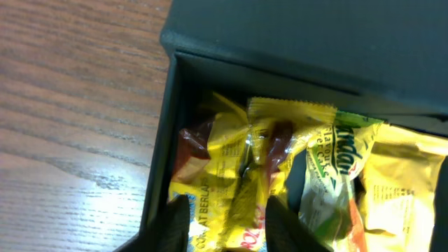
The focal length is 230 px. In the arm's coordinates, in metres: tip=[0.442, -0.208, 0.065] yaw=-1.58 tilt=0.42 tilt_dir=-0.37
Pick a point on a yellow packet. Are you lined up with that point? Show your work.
Yellow packet: pixel (402, 169)
Spot straight below the gripper: (215, 186)
Offset right in the picture ≈ 0.121 m
Offset up in the picture ≈ 0.005 m
Picture right, in the arm's axes = (cos(yaw), sin(yaw)) = (cos(-1.58), sin(-1.58)) = (-0.009, -1.000)
Picture up, in the arm's axes = (-sin(yaw), cos(yaw)) = (1.000, -0.009)
Move = offset right × picture right + offset up × picture up = 0.121 × (-0.009, -1.000) + 0.005 × (1.000, -0.009) = (0.004, -0.121) m
Target = tip + move = (0.442, -0.208) + (0.004, -0.121) = (0.446, -0.329) m
Distance to move = √(0.004² + (-0.121)²) = 0.121 m
Lined up (within 0.02 m)? 0.121 ≥ 0.02, so no
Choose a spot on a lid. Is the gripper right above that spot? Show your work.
Lid: pixel (362, 47)
Spot straight below the gripper: (215, 186)
Offset right in the picture ≈ 0.056 m
Offset up in the picture ≈ 0.067 m
Picture right, in the arm's axes = (cos(yaw), sin(yaw)) = (cos(-1.58), sin(-1.58)) = (-0.009, -1.000)
Picture up, in the arm's axes = (-sin(yaw), cos(yaw)) = (1.000, -0.009)
Move = offset right × picture right + offset up × picture up = 0.056 × (-0.009, -1.000) + 0.067 × (1.000, -0.009) = (0.066, -0.057) m
Target = tip + move = (0.442, -0.208) + (0.066, -0.057) = (0.508, -0.265) m
Distance to move = √(0.066² + (-0.057)²) = 0.087 m
Lined up (within 0.02 m)? 0.087 ≥ 0.02, so no
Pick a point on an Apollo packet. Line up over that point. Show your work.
Apollo packet: pixel (339, 146)
Spot straight below the gripper: (215, 186)
Offset right in the picture ≈ 0.076 m
Offset up in the picture ≈ 0.020 m
Picture right, in the arm's axes = (cos(yaw), sin(yaw)) = (cos(-1.58), sin(-1.58)) = (-0.009, -1.000)
Picture up, in the arm's axes = (-sin(yaw), cos(yaw)) = (1.000, -0.009)
Move = offset right × picture right + offset up × picture up = 0.076 × (-0.009, -1.000) + 0.020 × (1.000, -0.009) = (0.019, -0.076) m
Target = tip + move = (0.442, -0.208) + (0.019, -0.076) = (0.461, -0.284) m
Distance to move = √(0.019² + (-0.076)²) = 0.078 m
Lined up to begin with (within 0.02 m)? 0.078 ≥ 0.02, so no
